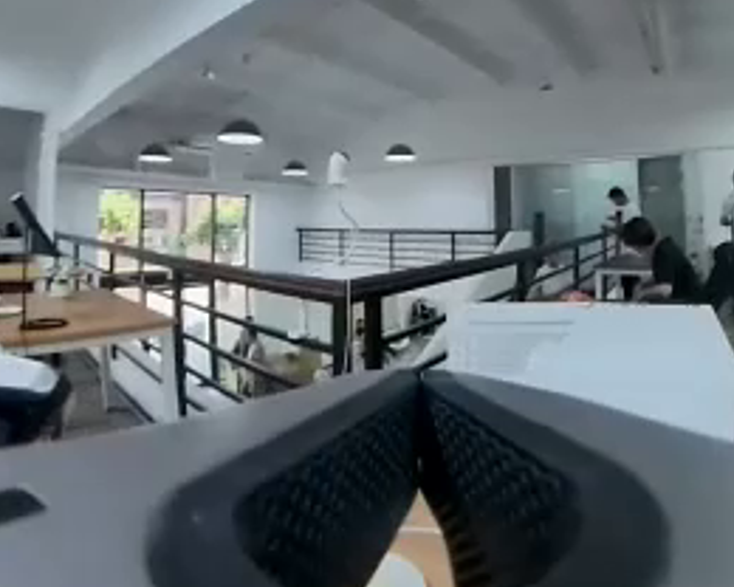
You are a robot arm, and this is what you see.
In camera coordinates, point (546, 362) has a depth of 61.3 cm.
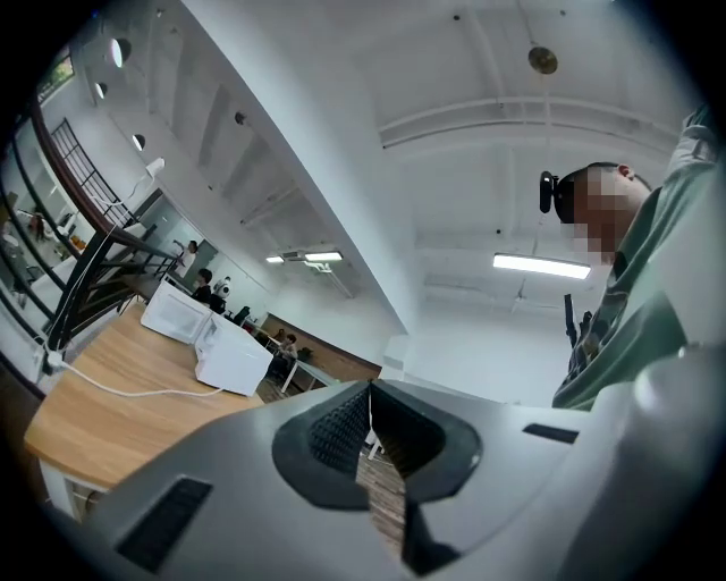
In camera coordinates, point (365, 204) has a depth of 169.5 cm.
